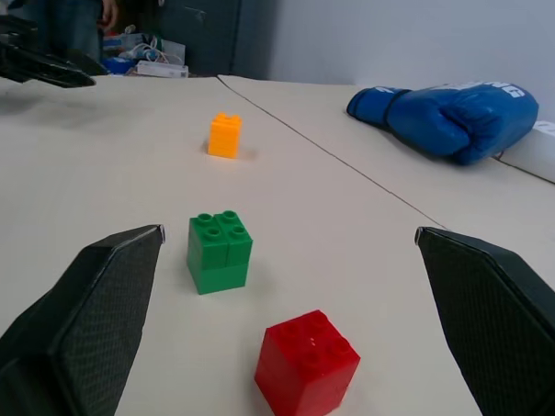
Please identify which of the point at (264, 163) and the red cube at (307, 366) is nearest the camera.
The closer one is the red cube at (307, 366).

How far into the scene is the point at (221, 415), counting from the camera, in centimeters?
Roughly 15.6 centimeters from the viewpoint.

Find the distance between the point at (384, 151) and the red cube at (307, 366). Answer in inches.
It comes to 15.7 inches.

